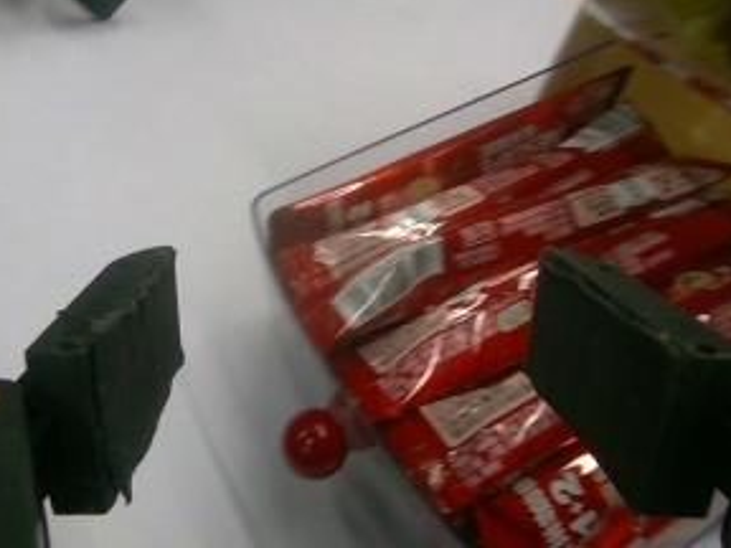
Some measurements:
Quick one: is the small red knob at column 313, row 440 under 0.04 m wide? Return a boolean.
True
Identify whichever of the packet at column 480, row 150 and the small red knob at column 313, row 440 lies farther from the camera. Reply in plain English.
I'd go with the packet.
